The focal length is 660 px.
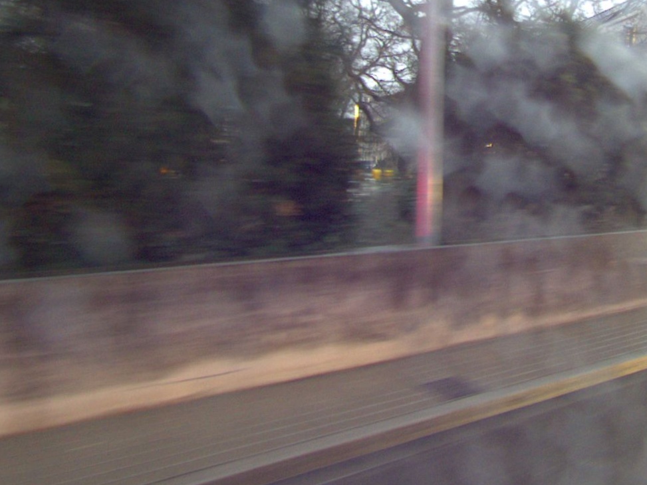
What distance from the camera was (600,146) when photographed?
25.0 feet

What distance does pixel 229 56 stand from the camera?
19.5 feet

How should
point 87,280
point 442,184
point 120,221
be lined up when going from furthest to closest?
point 442,184 → point 120,221 → point 87,280

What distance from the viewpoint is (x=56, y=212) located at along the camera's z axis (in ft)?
18.9

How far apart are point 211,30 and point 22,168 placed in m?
1.82

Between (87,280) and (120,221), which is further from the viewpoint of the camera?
(120,221)

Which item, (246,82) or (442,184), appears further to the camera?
(442,184)

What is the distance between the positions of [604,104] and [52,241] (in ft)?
20.2

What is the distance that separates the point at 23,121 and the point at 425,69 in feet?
18.7

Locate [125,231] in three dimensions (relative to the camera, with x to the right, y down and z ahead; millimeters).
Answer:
(-1613, -105, 5888)

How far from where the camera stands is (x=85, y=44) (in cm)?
565

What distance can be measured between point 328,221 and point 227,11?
8.14 feet

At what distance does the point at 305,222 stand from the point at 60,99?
258 cm

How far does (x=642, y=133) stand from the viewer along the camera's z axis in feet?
26.0

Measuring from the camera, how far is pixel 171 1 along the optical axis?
18.9 ft

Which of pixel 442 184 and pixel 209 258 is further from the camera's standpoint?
pixel 442 184

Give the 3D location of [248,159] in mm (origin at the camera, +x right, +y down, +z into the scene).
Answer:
(-658, -723, 6111)

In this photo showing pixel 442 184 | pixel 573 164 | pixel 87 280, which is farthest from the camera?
pixel 442 184

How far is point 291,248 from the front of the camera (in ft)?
22.5

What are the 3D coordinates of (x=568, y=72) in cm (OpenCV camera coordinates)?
(292, -196, 744)

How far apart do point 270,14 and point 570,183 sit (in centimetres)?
394

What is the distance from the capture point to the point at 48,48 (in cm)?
558

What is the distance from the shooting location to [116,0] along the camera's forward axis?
5693mm
